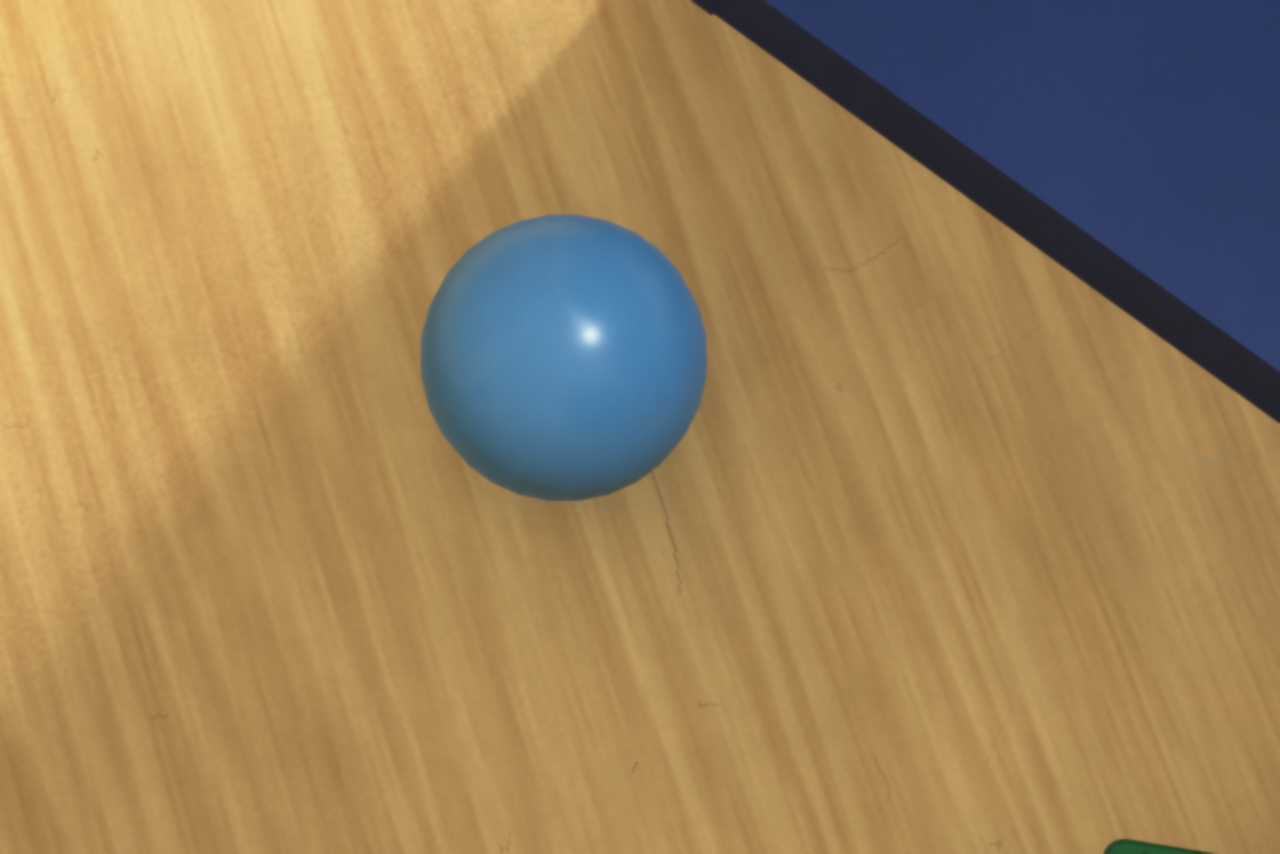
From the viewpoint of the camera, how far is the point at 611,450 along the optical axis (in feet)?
1.91

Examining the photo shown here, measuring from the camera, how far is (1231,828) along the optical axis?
1.935 feet

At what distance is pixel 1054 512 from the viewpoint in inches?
24.02

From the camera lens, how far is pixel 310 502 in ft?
2.00

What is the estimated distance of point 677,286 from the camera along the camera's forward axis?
1.929ft

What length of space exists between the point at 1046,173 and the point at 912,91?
0.03 meters

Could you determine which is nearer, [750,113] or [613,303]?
[613,303]

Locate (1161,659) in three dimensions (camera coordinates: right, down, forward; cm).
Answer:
(7.8, 3.5, 60.0)

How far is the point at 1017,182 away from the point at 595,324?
79mm

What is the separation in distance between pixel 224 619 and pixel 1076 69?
0.515 feet

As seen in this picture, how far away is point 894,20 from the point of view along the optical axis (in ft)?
2.06

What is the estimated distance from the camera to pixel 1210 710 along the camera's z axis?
0.60m

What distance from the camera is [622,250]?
58.5 cm

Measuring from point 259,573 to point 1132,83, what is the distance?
0.508 ft

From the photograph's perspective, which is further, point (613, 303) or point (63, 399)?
point (63, 399)

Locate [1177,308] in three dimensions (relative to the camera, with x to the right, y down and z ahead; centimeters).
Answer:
(8.2, -1.8, 61.1)
